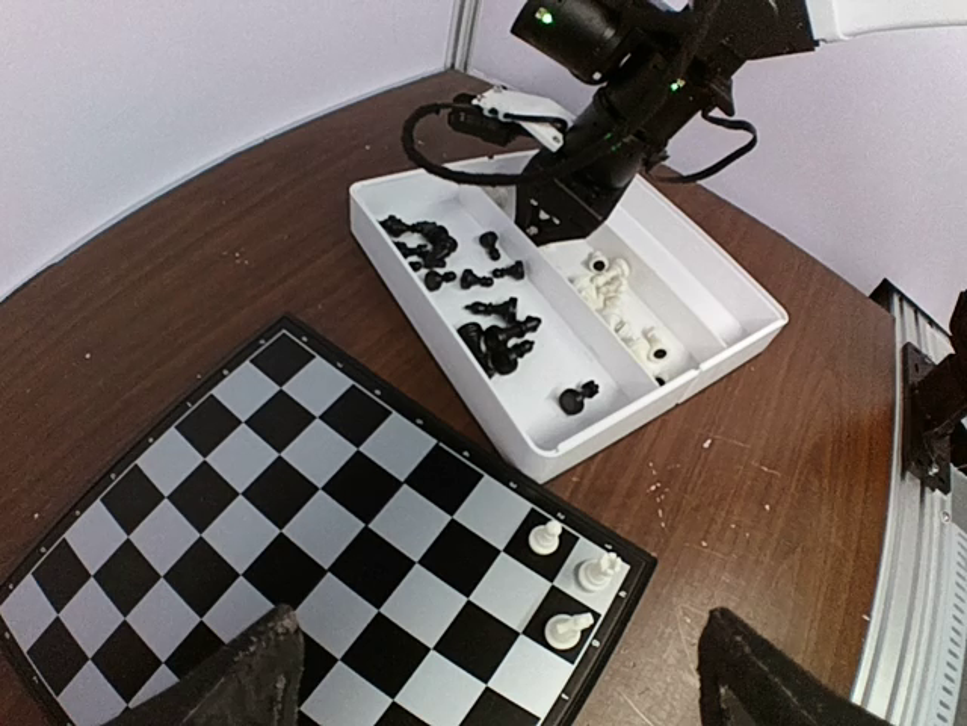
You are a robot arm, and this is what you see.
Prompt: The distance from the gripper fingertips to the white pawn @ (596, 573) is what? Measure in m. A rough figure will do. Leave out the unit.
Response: 0.16

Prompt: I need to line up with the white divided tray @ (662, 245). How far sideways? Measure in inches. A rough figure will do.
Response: right: 6

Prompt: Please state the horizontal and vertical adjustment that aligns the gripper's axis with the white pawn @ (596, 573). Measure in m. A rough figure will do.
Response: right: 0.05, then down: 0.10

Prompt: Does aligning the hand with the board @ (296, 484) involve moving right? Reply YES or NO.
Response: NO

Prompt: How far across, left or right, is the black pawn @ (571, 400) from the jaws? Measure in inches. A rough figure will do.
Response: right: 2

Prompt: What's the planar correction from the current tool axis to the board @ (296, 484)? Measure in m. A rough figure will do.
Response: left: 0.11, then down: 0.07

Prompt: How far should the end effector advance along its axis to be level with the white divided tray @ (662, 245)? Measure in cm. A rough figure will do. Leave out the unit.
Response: 41

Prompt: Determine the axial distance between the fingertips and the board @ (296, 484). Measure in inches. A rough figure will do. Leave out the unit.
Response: 6

